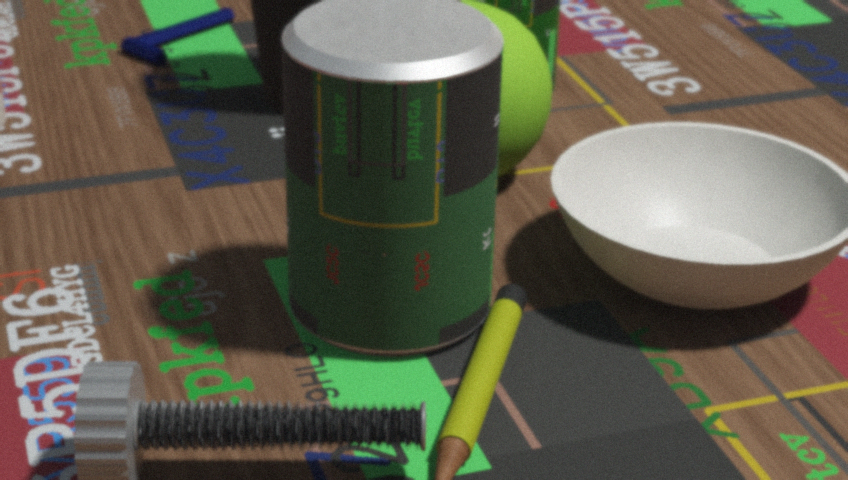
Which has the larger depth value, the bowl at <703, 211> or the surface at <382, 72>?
the bowl at <703, 211>
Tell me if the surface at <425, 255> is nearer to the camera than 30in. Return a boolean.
true
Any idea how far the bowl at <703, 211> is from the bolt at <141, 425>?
10in
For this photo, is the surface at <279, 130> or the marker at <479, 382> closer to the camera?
the marker at <479, 382>
